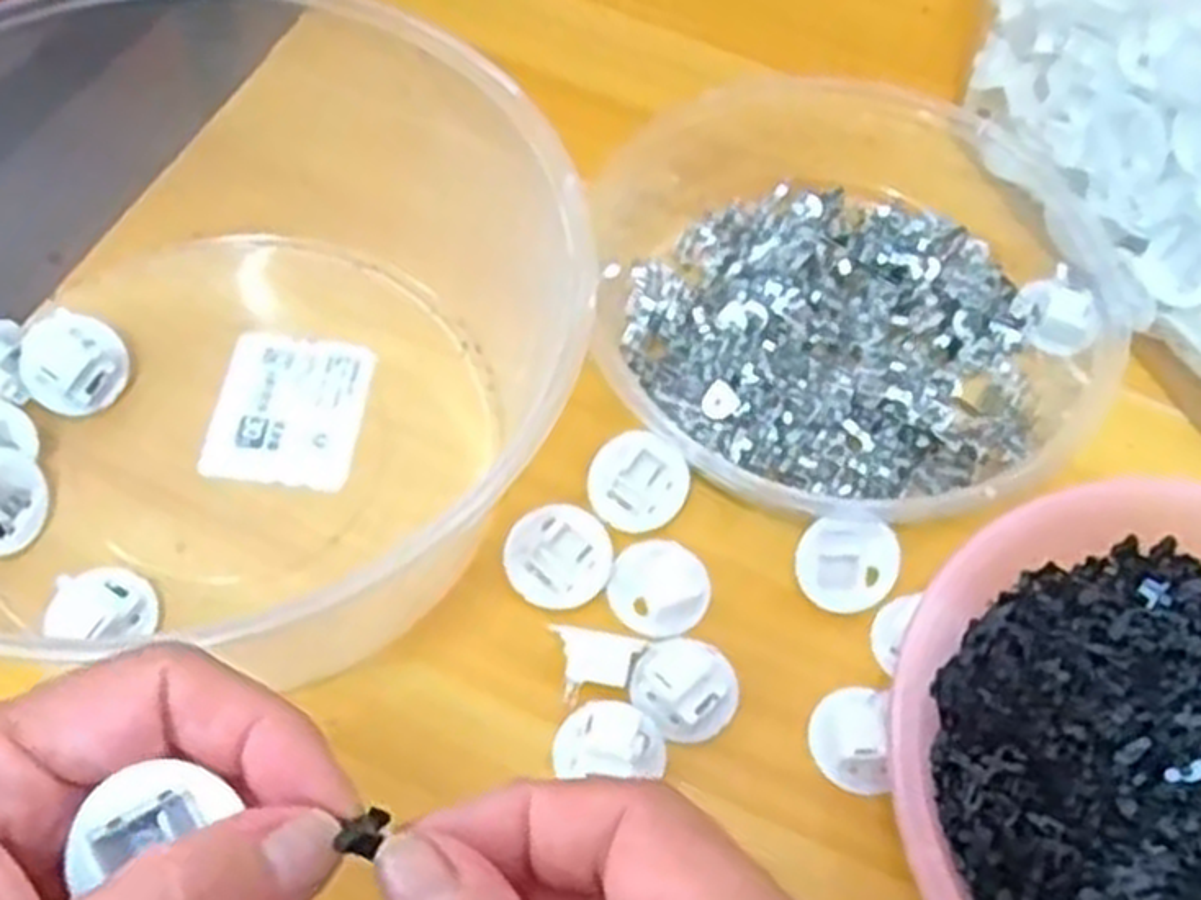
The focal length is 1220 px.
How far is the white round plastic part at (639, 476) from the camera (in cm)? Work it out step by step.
Opposite edges: (637, 429), (637, 535)
Actual size ≈ 3.5 cm
Size in pixels = 535 - 429 = 106 px
Depth = focal length * actual size / size in pixels = 1220 * 3.5 / 106 = 40.3 cm
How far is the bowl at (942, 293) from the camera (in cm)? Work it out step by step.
Opposite edges: (598, 307), (1132, 307)
Actual size ≈ 19.6 cm
Size in pixels = 1132 - 598 = 534 px
Depth = focal length * actual size / size in pixels = 1220 * 19.6 / 534 = 44.8 cm
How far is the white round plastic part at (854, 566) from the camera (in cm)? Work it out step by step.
Opposite edges: (793, 566), (901, 566)
Actual size ≈ 3.4 cm
Size in pixels = 901 - 793 = 108 px
Depth = focal length * actual size / size in pixels = 1220 * 3.4 / 108 = 38.4 cm
